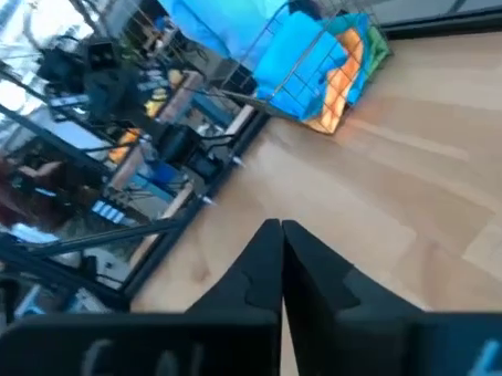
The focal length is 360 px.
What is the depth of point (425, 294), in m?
0.305
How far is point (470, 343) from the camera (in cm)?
3.5
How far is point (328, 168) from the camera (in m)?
0.516
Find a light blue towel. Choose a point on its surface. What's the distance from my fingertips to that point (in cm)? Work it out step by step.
Where the fingertips would meet: pixel (286, 237), depth ≈ 10.9 cm
Light blue towel: pixel (300, 97), depth ≈ 54.6 cm
Ahead = object depth − fingertip depth = 54.6 − 10.9 = 43.7 cm
Right of the fingertips ≈ 6.4 cm
Down from the fingertips ≈ -13.7 cm
Total distance = √(ahead² + right² + down²) = √(43.7² + 6.4² + (-13.7)²) = 46.2 cm
